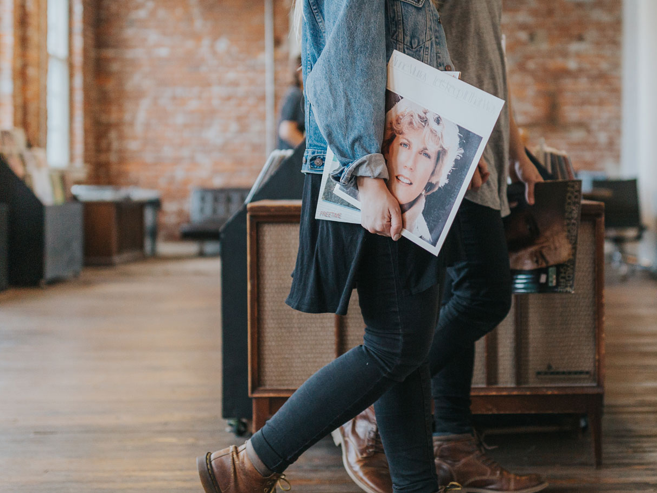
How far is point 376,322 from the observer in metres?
1.66

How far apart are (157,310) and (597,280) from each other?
4.04 metres

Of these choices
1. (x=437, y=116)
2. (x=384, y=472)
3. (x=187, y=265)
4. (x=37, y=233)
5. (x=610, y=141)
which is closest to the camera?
(x=437, y=116)

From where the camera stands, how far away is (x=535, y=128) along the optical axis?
12.1 meters

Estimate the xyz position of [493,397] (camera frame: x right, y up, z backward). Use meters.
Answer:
(0.46, -0.42, -2.51)

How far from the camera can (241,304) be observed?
8.93 feet

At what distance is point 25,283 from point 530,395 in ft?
19.1

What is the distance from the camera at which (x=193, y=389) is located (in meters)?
3.59

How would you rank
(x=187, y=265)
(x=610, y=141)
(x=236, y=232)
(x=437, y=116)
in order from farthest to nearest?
(x=610, y=141), (x=187, y=265), (x=236, y=232), (x=437, y=116)

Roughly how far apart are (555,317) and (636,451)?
1.65 ft

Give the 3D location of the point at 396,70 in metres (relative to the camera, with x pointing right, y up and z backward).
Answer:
(0.12, 0.30, -1.58)

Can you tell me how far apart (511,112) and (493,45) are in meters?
0.27

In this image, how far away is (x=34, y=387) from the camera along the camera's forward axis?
3620 mm

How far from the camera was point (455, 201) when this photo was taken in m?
1.53

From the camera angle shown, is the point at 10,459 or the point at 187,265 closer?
the point at 10,459

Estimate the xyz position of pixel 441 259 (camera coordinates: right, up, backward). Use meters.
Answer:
(0.22, -0.03, -1.73)

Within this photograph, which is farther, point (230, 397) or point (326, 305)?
point (230, 397)

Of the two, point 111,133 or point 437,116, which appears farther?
point 111,133

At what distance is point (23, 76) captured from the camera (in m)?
9.49

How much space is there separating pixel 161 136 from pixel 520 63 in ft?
16.1

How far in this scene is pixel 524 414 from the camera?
2.87 meters

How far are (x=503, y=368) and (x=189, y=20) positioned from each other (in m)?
10.5

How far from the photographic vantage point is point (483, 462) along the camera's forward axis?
2221mm
